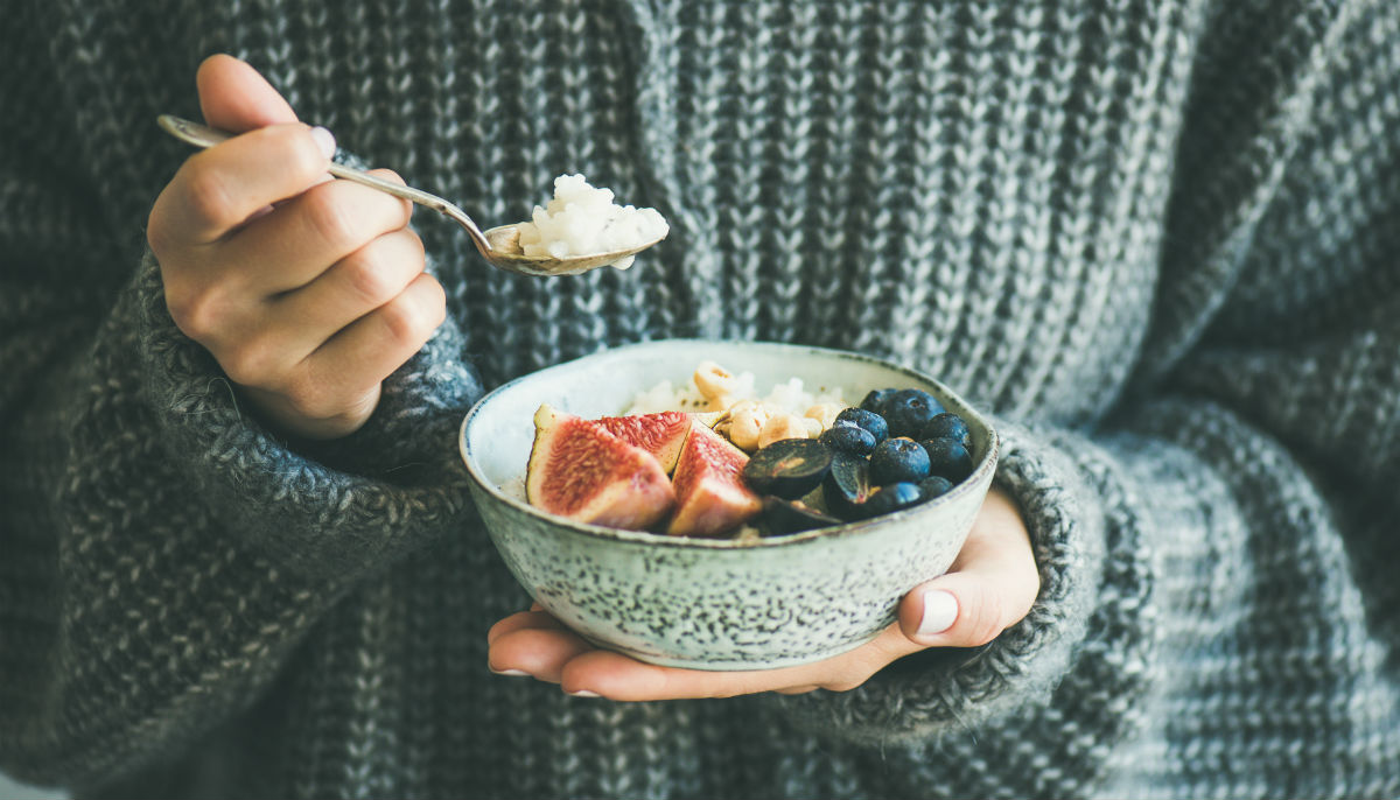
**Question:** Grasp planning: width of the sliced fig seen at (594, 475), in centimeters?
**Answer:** around 2.5 centimetres

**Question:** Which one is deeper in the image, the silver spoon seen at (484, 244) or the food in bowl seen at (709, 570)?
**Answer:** the silver spoon

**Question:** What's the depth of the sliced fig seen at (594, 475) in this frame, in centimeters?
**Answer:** around 28.4 centimetres

